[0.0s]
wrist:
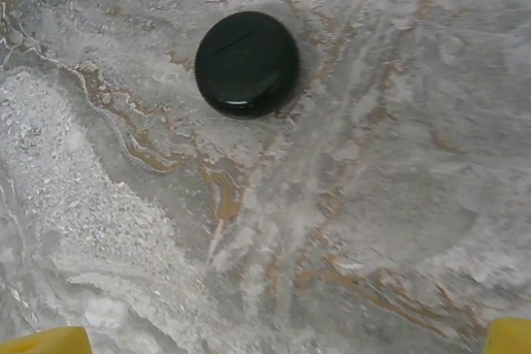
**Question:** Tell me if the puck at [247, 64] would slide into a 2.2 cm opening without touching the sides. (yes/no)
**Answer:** no

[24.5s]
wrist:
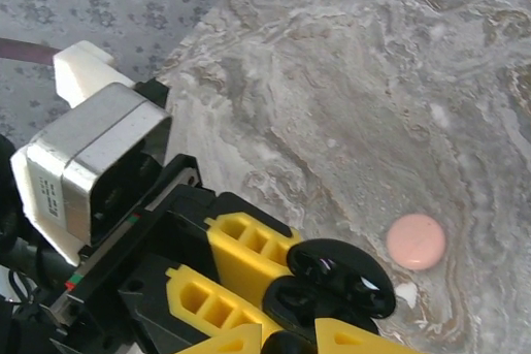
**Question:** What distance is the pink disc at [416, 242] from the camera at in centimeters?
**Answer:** approx. 34.2 cm

